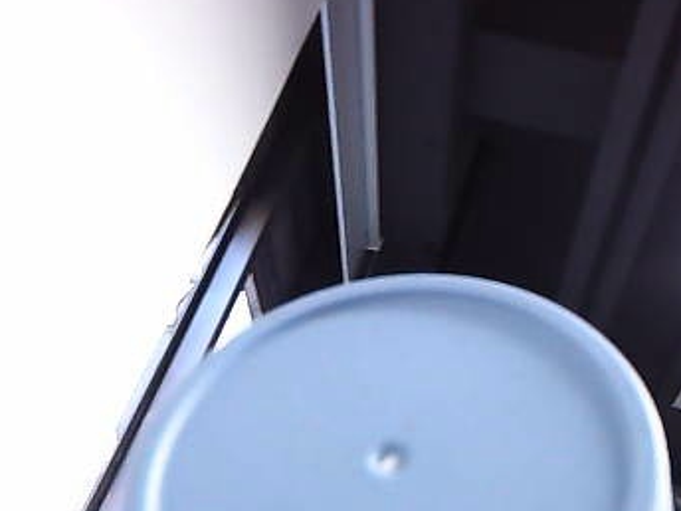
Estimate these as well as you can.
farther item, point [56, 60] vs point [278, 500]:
Point [56, 60]
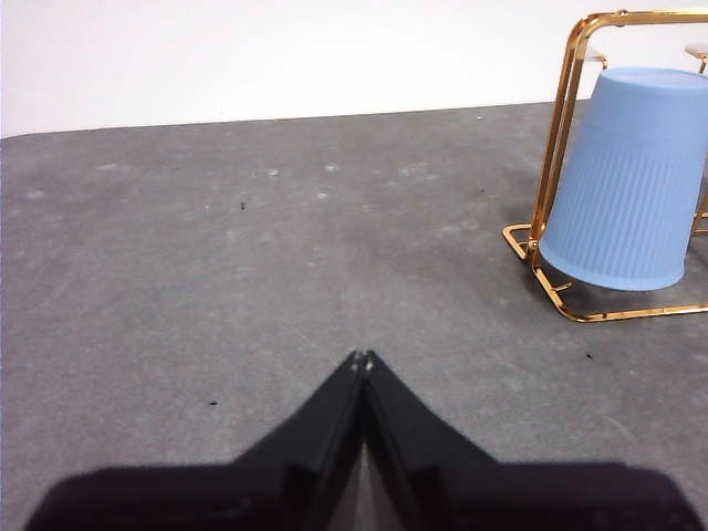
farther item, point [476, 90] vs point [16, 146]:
Point [476, 90]
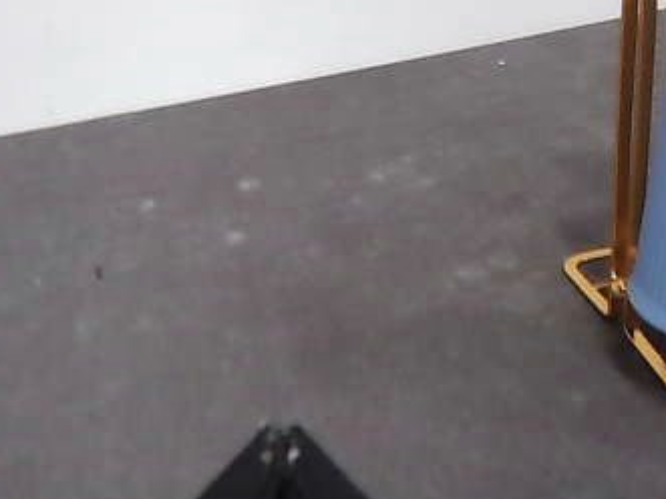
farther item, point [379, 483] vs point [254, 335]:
Point [254, 335]
